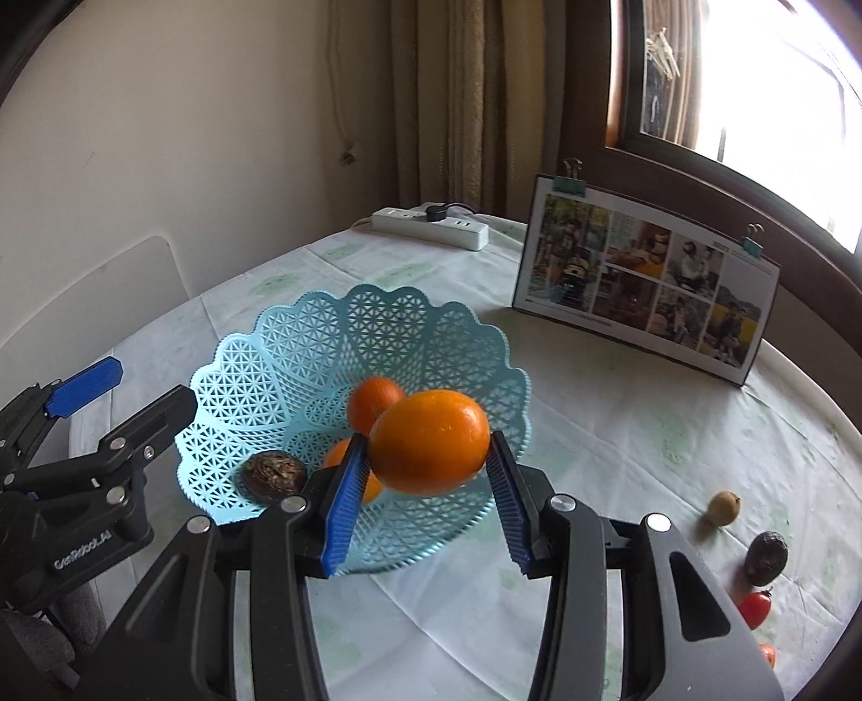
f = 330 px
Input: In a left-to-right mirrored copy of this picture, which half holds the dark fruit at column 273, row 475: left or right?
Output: right
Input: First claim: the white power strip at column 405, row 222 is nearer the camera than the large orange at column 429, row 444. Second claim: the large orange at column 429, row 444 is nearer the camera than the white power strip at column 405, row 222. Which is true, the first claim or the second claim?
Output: the second claim
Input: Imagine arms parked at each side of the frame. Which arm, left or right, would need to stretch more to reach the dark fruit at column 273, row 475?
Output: right
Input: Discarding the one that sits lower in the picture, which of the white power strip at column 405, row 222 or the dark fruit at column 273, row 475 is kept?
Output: the white power strip
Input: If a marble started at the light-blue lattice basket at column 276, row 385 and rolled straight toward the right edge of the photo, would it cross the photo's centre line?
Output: yes
